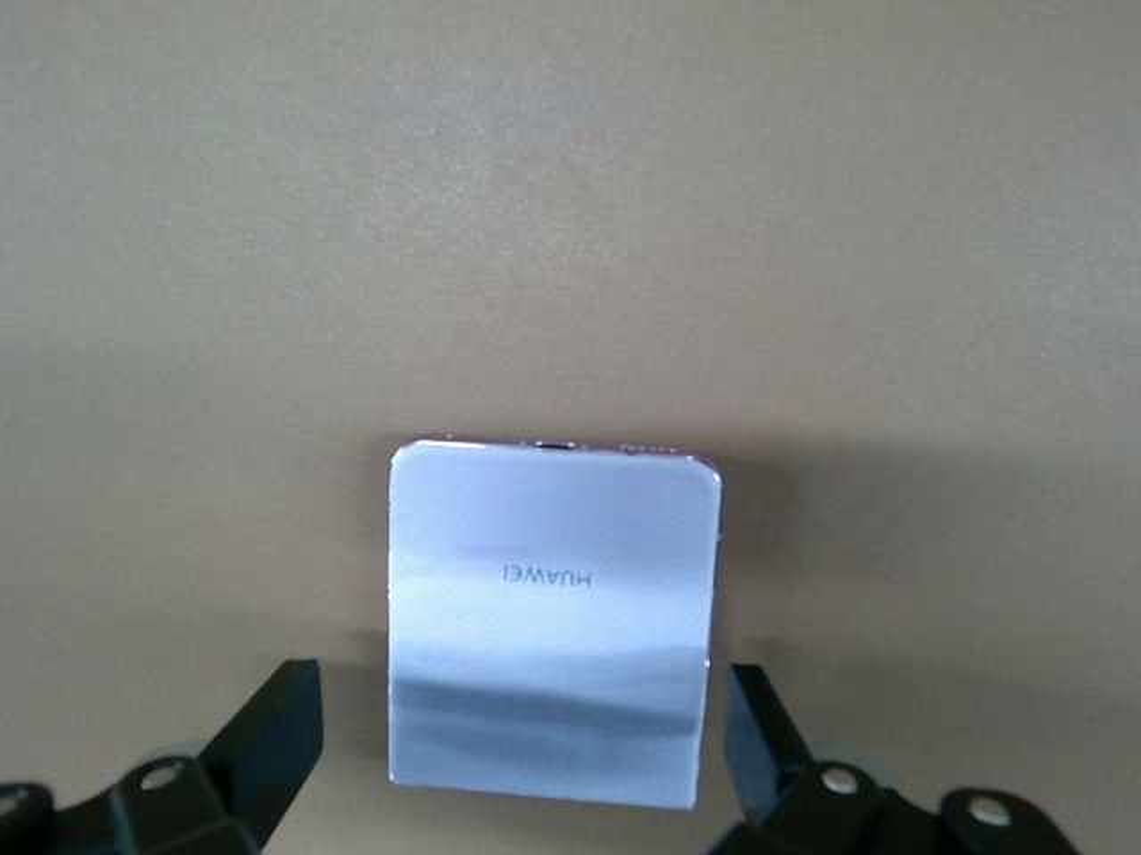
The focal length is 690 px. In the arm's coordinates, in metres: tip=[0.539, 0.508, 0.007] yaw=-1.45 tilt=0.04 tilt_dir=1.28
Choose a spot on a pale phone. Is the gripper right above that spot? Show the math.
Pale phone: at (553, 620)
Where the gripper would land: (529, 681)
Gap right in the image: about 0.007 m
Gap up in the image: about 0.016 m
Image right, in the arm's axes = (cos(yaw), sin(yaw)) = (cos(-1.45), sin(-1.45)) = (0.121, -0.993)
Image up, in the arm's axes = (-sin(yaw), cos(yaw)) = (0.993, 0.121)
Move = gap right * image right + gap up * image up = 0.007 * (0.121, -0.993) + 0.016 * (0.993, 0.121) = (0.017, -0.005) m
New position = tip + move = (0.539, 0.508) + (0.017, -0.005) = (0.556, 0.503) m
Distance to move = sqrt(0.017^2 + (-0.005)^2) = 0.018 m
Lined up (within 0.02 m)? 0.018 < 0.02, so yes
